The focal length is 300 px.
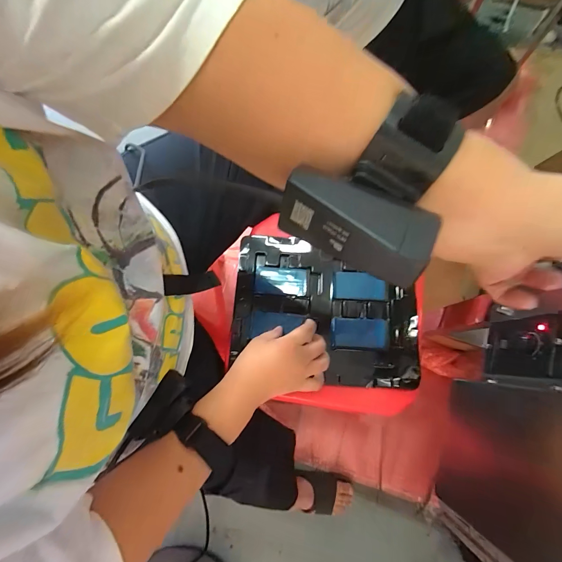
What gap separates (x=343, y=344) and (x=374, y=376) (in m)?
0.065

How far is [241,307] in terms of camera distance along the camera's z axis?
456mm

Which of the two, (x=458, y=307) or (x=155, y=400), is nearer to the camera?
(x=155, y=400)

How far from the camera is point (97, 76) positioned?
0.438ft

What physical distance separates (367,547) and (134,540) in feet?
2.787

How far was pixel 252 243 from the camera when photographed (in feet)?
1.545

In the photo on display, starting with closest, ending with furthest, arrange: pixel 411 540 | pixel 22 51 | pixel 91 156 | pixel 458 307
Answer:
pixel 22 51, pixel 91 156, pixel 458 307, pixel 411 540

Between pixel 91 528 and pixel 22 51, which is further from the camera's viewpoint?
pixel 91 528

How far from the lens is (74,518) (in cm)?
21.9

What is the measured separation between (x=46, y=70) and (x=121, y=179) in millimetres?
116

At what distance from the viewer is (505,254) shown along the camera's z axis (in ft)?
0.502

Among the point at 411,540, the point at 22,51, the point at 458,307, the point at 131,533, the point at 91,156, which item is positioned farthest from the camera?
the point at 411,540

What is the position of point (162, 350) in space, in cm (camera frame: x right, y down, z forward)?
(-12.3, 7.2, 30.7)

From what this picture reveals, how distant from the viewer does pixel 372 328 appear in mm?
450

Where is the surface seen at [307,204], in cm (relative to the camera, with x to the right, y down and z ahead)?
(1.2, -3.4, 13.2)

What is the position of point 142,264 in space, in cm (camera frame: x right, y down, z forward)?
(-12.8, -1.5, 27.4)

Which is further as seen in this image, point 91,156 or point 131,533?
point 131,533

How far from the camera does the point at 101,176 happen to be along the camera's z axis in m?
0.228

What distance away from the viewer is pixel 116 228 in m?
0.247

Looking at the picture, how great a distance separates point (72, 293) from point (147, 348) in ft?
0.308

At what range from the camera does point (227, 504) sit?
0.888 m

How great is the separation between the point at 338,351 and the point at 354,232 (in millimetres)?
344

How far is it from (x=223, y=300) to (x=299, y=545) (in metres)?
0.704
